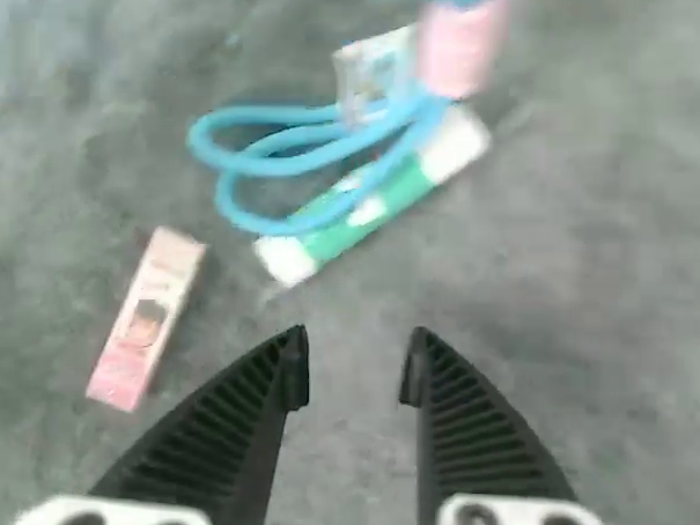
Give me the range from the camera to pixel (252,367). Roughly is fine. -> 4in.
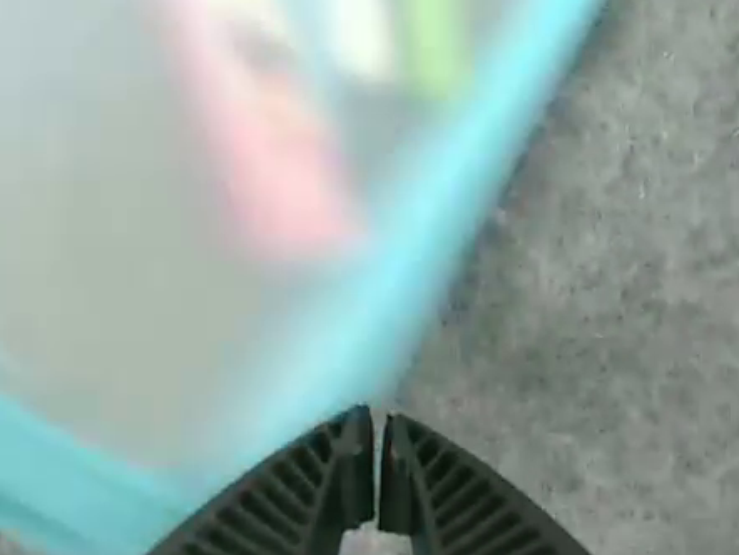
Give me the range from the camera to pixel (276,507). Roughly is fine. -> 4in.
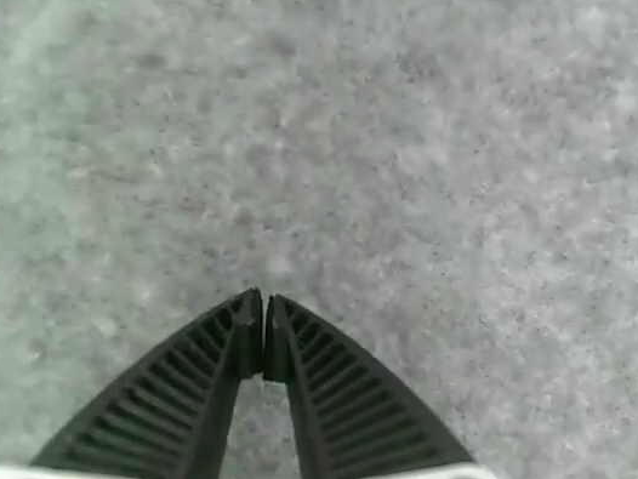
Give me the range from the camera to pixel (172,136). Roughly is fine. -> 5in.
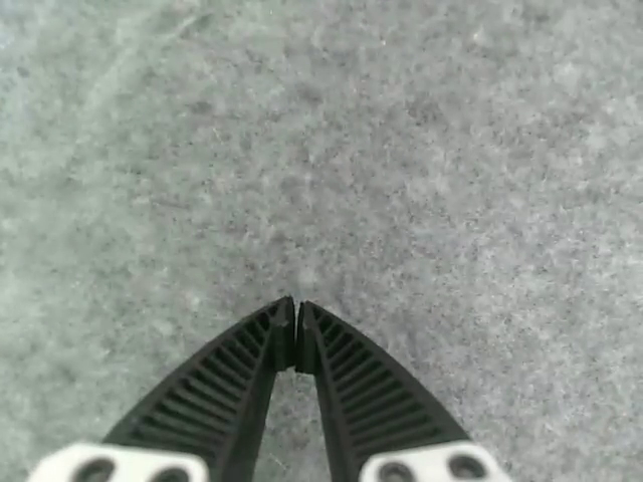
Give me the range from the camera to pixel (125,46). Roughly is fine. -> 5in.
